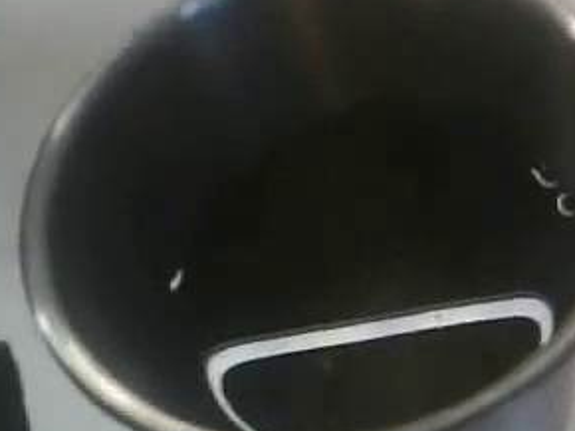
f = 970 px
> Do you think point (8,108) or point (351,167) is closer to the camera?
point (351,167)
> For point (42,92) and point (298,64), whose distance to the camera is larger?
point (42,92)
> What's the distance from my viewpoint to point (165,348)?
16.1 cm
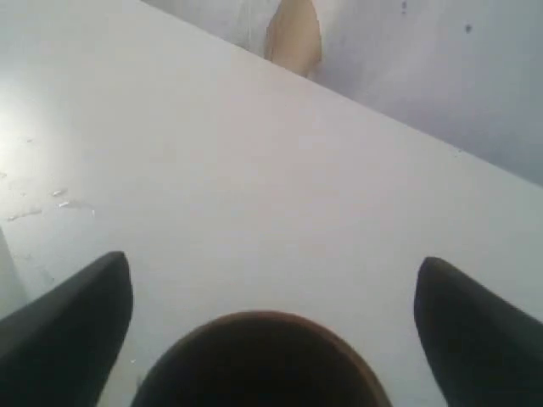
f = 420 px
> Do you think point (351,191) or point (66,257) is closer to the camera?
point (66,257)
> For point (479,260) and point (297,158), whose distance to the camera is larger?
point (297,158)
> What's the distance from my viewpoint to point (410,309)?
10.8 cm
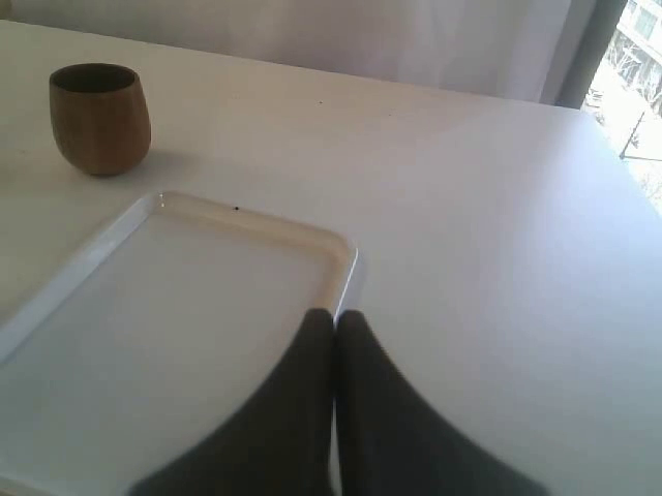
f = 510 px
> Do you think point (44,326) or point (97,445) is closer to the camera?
point (97,445)
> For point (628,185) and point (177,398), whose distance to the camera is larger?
point (628,185)
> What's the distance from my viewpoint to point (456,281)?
37.8 cm
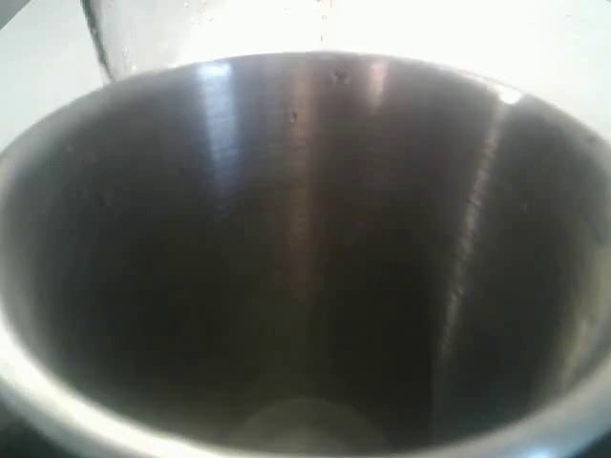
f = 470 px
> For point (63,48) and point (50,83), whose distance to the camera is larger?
point (63,48)
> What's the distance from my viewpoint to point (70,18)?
58.3 cm
